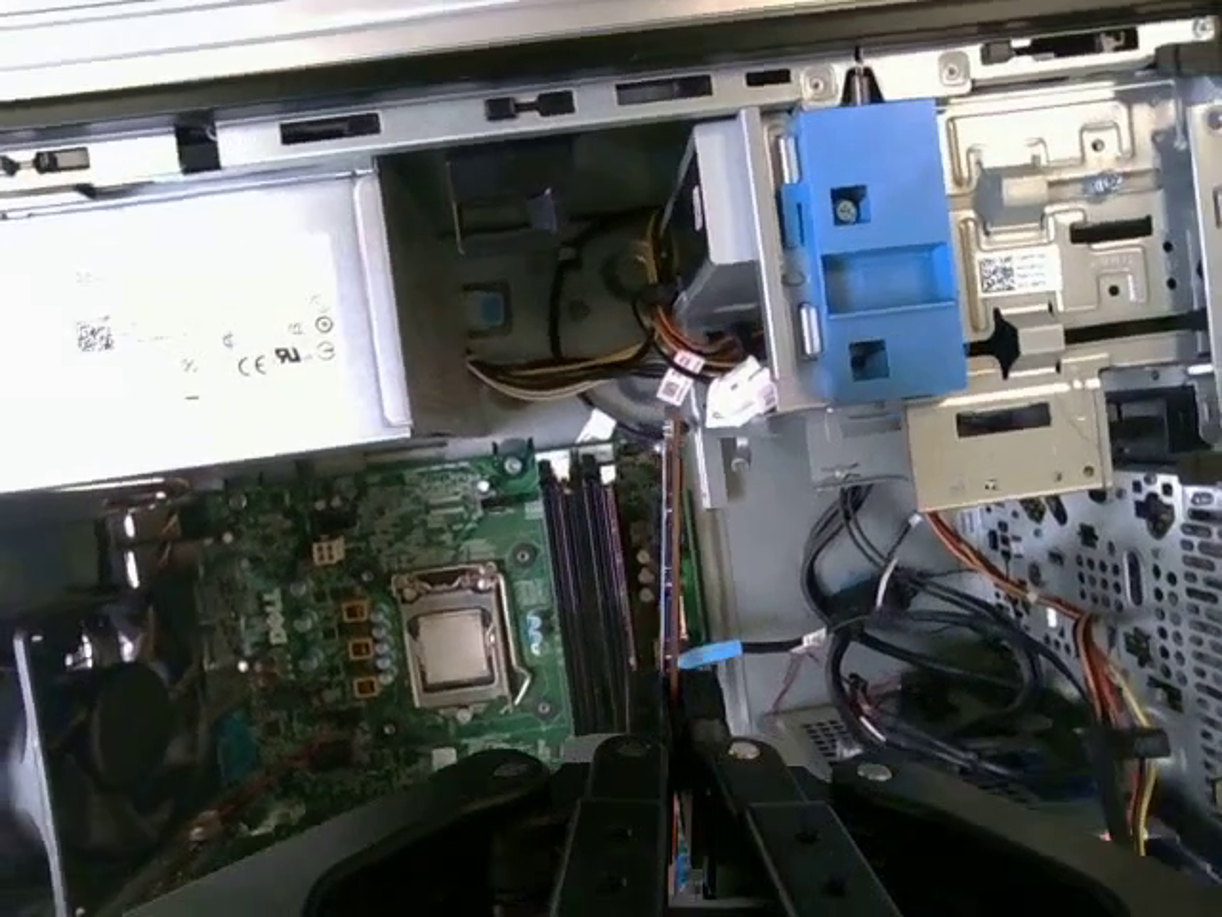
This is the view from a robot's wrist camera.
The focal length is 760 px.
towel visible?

Nope.

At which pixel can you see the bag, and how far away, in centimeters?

I can't tell, because I don't see any bag.

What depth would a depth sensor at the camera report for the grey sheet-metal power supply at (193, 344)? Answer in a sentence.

The depth at the grey sheet-metal power supply at (193, 344) is 21.4 cm.

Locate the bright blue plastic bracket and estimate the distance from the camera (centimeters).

(869, 251), 21.0 cm

